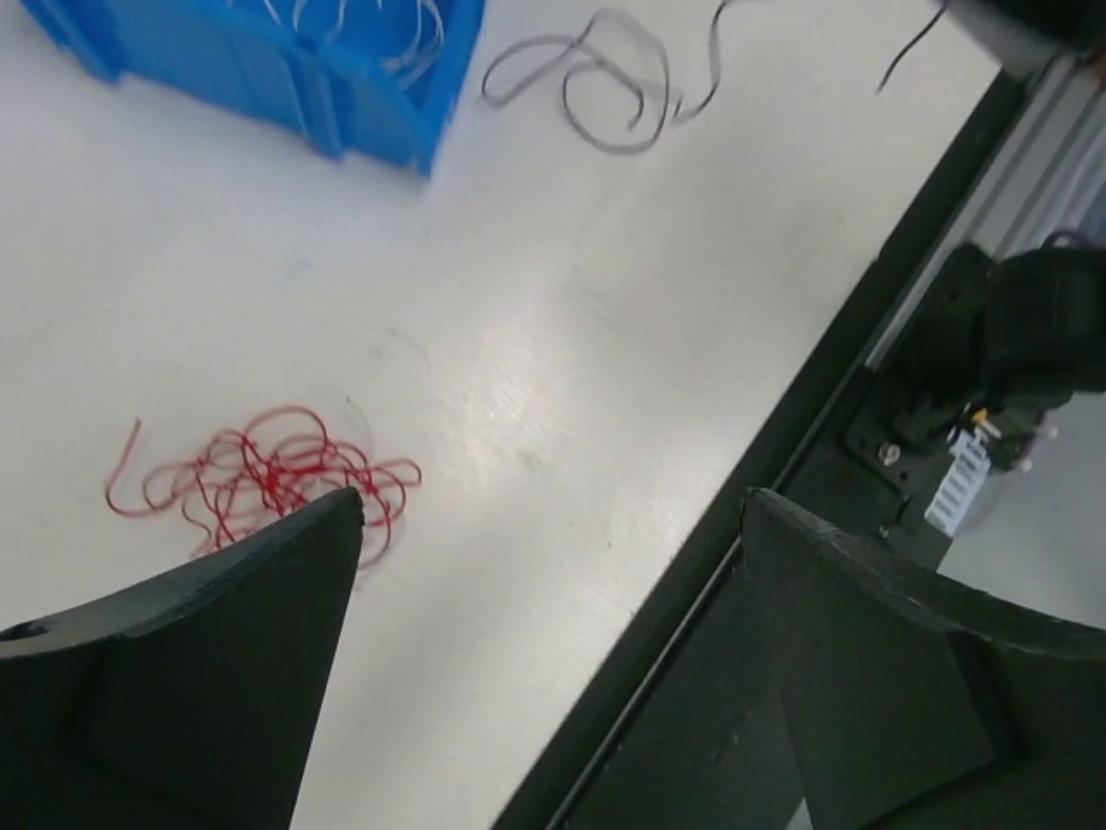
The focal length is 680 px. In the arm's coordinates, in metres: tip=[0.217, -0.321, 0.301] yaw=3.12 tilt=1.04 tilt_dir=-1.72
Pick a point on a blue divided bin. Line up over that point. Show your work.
Blue divided bin: pixel (332, 70)
Where the gripper would land: (462, 517)
Error right in the picture ≈ -0.076 m
Error up in the picture ≈ 0.213 m
Picture right, in the arm's axes = (cos(yaw), sin(yaw)) = (cos(3.12), sin(3.12)) = (-1.000, 0.022)
Picture up, in the arm's axes = (-sin(yaw), cos(yaw)) = (-0.022, -1.000)
Move = error right × picture right + error up × picture up = -0.076 × (-1.000, 0.022) + 0.213 × (-0.022, -1.000) = (0.071, -0.215) m
New position = tip + move = (0.217, -0.321) + (0.071, -0.215) = (0.288, -0.536) m
Length of the move = √(0.071² + (-0.215)²) = 0.226 m
Lined up to begin with (within 0.02 m)? 0.226 ≥ 0.02, so no
